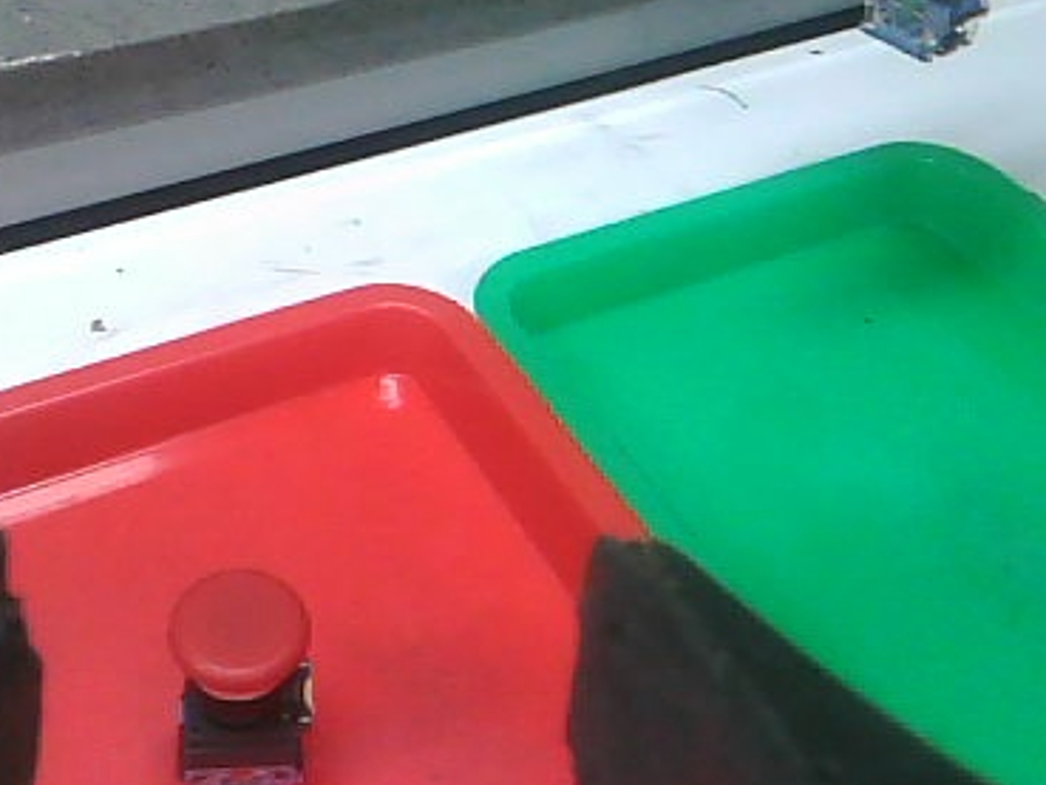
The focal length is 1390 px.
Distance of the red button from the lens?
Around 37.5 centimetres.
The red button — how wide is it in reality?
Around 3.6 centimetres.
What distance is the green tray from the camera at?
Around 56.2 centimetres.
